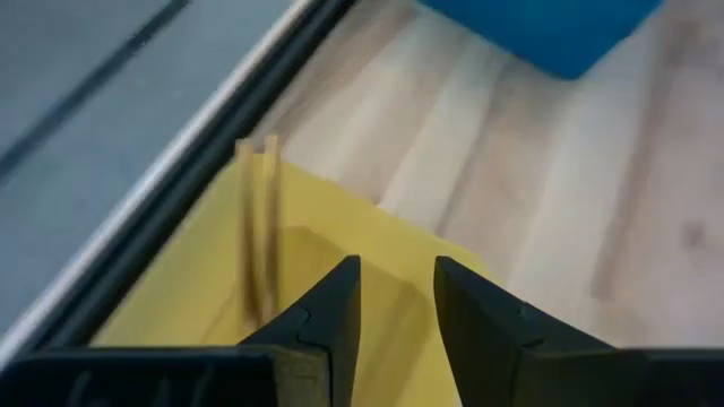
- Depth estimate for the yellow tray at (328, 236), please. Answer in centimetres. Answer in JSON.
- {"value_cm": 21.7}
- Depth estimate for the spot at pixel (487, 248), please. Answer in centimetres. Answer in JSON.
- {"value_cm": 21.8}
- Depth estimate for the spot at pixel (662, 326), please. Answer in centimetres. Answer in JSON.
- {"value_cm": 20.4}
